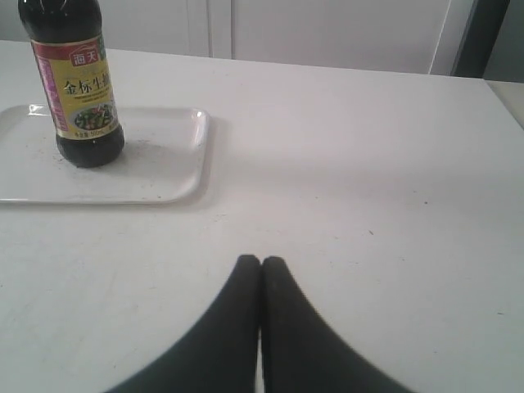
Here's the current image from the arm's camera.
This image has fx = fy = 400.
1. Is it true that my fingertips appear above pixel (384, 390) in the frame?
Yes
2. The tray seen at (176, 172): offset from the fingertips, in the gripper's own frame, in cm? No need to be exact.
left by 9, then down by 7, then forward by 31
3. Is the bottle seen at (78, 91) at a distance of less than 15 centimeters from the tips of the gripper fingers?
No
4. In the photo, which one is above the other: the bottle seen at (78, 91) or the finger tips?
The bottle seen at (78, 91)
